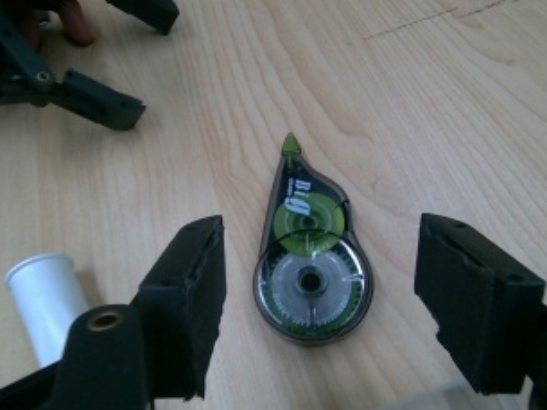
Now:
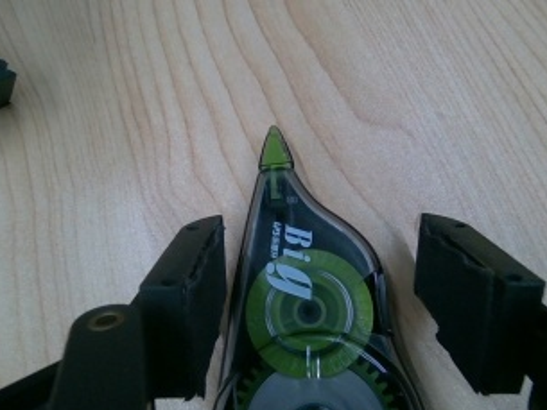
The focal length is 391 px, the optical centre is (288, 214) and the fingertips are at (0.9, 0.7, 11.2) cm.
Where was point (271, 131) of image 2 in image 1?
[288, 135]
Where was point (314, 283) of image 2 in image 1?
[312, 207]
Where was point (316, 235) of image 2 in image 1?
[312, 184]
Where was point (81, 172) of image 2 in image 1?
[177, 163]
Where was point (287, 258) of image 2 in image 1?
[296, 195]
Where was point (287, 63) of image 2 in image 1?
[299, 103]
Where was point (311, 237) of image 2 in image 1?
[309, 185]
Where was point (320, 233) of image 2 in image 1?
[314, 184]
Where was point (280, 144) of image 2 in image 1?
[293, 140]
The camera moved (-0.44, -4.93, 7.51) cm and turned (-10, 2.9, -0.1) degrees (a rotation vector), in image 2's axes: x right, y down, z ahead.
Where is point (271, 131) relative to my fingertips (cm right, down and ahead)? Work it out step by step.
In image 1: (288, 135)
Lens distortion: small
Without the rotation = (288, 135) rotated by (10, -2.9, 0.1) degrees = (268, 60)
Shift in y = 60 - 131 = -71 px
Pixels from centre = 60 - 214 = -154 px
Depth = (focal length * move down - pixels from centre * move ahead) / shift = (391 * (-4.93) - (-154) * 7.51) / (-71) = (-1927.63 - (-1156.54)) / (-71) = -771.09 / (-71) = 10.9 cm
Right of the camera = (x - centre x) * depth / focal length = (271 - 288) * 10.9 / 391 = -0.5 cm
Down from the camera = (y - centre y) * depth / focal length = (131 - 214) * 10.9 / 391 = -2.3 cm
Offset = (right, down, depth) - fingertips = (-0.5, -2.3, 10.9) - (0.9, 0.7, 11.2) = (-1.4, -3.0, -0.3) cm
Between the fingers? no
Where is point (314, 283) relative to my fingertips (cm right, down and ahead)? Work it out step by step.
In image 1: (312, 207)
Lens distortion: small
Without the rotation = (312, 207) rotated by (10, -2.9, 0.1) degrees = (292, 138)
Shift in y = 138 - 283 = -145 px
Pixels from centre = 138 - 214 = -76 px
Depth = (focal length * move down - pixels from centre * move ahead) / shift = (391 * (-4.93) - (-76) * 7.51) / (-145) = (-1927.63 - (-570.76)) / (-145) = -1356.87 / (-145) = 9.4 cm
Right of the camera = (x - centre x) * depth / focal length = (314 - 288) * 9.4 / 391 = 0.6 cm
Down from the camera = (y - centre y) * depth / focal length = (283 - 214) * 9.4 / 391 = 1.7 cm
Offset = (right, down, depth) - fingertips = (0.6, 1.7, 9.4) - (0.9, 0.7, 11.2) = (-0.3, 1.0, -1.8) cm
Between the fingers? yes
